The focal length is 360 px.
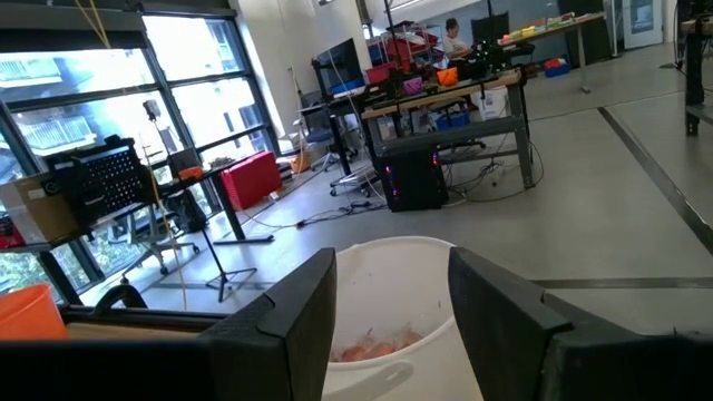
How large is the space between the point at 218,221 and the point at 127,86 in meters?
1.81

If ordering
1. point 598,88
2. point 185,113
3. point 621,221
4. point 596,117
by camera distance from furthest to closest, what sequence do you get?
point 598,88 > point 185,113 > point 596,117 > point 621,221

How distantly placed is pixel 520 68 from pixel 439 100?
65.2cm

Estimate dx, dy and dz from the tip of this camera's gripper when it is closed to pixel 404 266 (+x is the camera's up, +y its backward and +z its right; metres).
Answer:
(-0.038, -0.205, 0.025)

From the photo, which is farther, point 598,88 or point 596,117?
point 598,88

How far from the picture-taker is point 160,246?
3.45 meters

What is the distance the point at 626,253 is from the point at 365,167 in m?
2.97

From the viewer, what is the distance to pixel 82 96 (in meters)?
3.63

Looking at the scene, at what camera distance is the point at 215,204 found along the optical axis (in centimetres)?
412.2

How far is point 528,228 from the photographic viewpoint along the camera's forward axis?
227.5 cm

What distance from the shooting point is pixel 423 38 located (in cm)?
362.5

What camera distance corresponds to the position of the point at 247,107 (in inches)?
216.21

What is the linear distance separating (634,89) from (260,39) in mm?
5073

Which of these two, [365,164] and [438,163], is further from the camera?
[365,164]

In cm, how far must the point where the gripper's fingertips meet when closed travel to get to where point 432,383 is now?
12.1

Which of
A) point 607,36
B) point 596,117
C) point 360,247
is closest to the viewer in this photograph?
point 360,247

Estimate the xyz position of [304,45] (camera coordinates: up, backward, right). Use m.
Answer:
(2.260, -5.205, -0.855)

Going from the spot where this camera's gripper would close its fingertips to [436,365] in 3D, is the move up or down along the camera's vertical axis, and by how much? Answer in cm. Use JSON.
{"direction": "down", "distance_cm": 6.9}

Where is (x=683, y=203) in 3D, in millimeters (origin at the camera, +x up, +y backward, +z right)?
(-10, -2050, 1831)

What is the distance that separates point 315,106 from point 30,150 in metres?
3.20

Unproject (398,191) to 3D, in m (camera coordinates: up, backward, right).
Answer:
(0.091, -3.142, 0.299)

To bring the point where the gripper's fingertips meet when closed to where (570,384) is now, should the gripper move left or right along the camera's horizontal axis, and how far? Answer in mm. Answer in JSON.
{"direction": "right", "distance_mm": 20}

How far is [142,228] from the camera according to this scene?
3402 millimetres

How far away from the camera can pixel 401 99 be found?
3.14 metres

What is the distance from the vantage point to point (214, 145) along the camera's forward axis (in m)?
4.92

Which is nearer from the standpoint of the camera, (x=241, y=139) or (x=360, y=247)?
(x=360, y=247)

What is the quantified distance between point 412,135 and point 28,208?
264.0 centimetres
